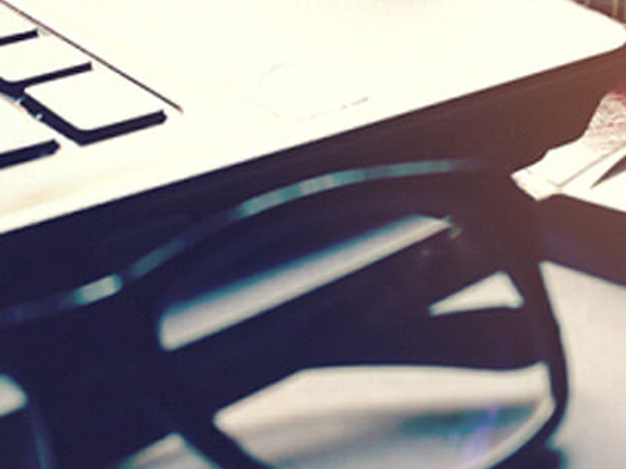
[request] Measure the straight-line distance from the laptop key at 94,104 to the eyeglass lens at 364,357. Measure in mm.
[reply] Approximately 51 mm.
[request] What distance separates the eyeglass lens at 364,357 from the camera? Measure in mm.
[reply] Approximately 255 mm.
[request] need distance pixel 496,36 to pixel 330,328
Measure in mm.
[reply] Approximately 56 mm.
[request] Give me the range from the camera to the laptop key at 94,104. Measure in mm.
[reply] Approximately 259 mm.
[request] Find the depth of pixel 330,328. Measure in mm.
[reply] Approximately 256 mm.
